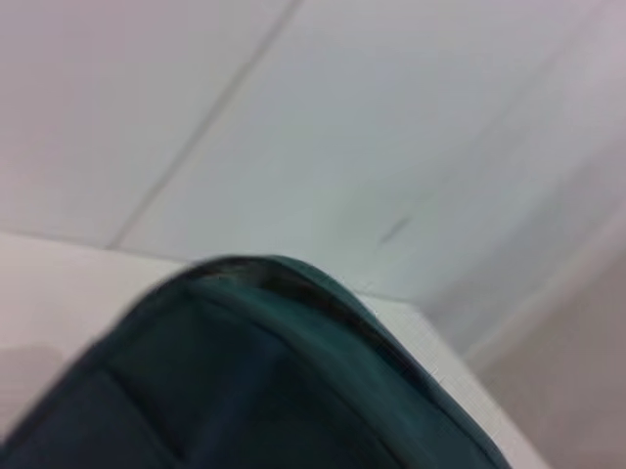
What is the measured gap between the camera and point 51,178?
1.438ft

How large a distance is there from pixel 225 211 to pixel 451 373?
1.844 feet

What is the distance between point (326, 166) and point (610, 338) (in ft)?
3.794

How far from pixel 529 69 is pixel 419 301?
476mm

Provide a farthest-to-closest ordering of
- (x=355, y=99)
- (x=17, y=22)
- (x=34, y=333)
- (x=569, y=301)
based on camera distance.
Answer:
(x=569, y=301)
(x=355, y=99)
(x=34, y=333)
(x=17, y=22)

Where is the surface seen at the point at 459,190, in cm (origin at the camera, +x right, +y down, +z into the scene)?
(21.0, -6.6, 82.5)

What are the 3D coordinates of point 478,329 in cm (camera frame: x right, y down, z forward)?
(40.0, 21.6, 139.6)

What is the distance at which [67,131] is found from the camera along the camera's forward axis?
418mm

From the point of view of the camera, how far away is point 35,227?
0.462 m

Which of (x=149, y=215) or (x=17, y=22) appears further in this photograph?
(x=149, y=215)

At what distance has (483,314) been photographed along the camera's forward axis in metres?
1.324

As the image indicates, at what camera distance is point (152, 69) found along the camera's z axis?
421 mm

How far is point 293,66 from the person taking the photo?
0.492 m

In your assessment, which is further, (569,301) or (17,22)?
(569,301)

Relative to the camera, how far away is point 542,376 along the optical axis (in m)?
1.526

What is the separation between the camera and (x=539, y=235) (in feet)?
3.776

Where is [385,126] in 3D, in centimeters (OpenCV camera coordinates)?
(8.2, -11.6, 62.4)

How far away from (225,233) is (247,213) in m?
0.031

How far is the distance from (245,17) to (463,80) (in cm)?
29.8

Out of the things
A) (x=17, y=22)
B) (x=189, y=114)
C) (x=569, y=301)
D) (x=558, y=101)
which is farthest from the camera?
(x=569, y=301)

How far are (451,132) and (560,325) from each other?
1001 millimetres

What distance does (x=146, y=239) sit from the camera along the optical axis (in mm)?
544

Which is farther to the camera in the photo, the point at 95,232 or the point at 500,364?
the point at 500,364
